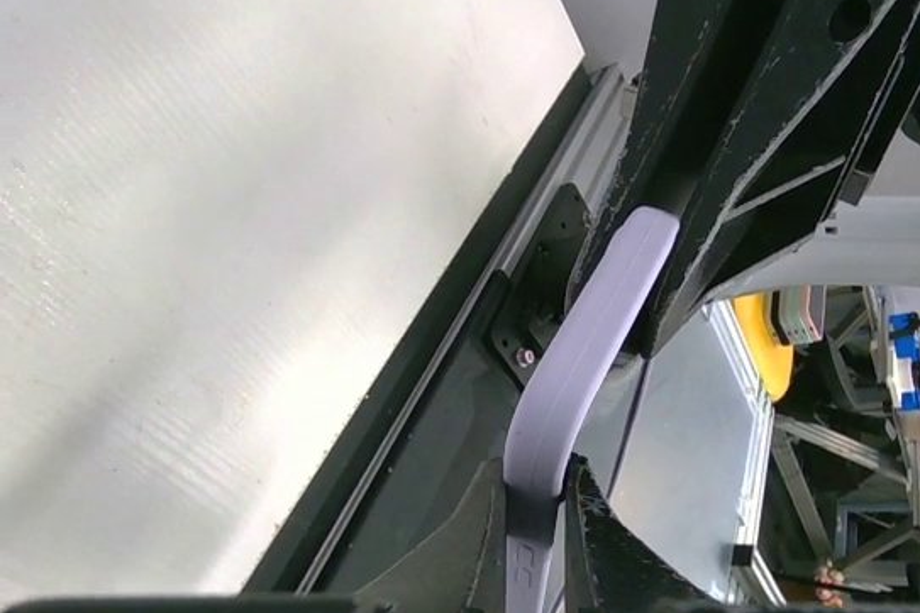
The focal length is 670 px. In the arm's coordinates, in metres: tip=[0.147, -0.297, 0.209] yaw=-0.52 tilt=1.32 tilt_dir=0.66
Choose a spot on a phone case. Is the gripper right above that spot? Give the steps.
Phone case: at (527, 569)
Spot straight below the gripper: (118, 507)
Offset right in the image ≈ -0.009 m, after correcting for the viewing angle (in raw pixels, the point is right of the landing spot)
Offset up in the image ≈ -0.019 m
Image right, in the arm's axes = (cos(yaw), sin(yaw)) = (cos(-0.52), sin(-0.52)) = (0.868, -0.497)
Image up, in the arm's axes = (-sin(yaw), cos(yaw)) = (0.497, 0.868)
Move = offset right * image right + offset up * image up = -0.009 * (0.868, -0.497) + (-0.019) * (0.497, 0.868) = (-0.017, -0.012) m
New position = tip + move = (0.147, -0.297) + (-0.017, -0.012) = (0.130, -0.309) m
Length of the move = sqrt((-0.017)^2 + (-0.012)^2) = 0.021 m
Lined up (within 0.02 m)? 0.021 >= 0.02, so no
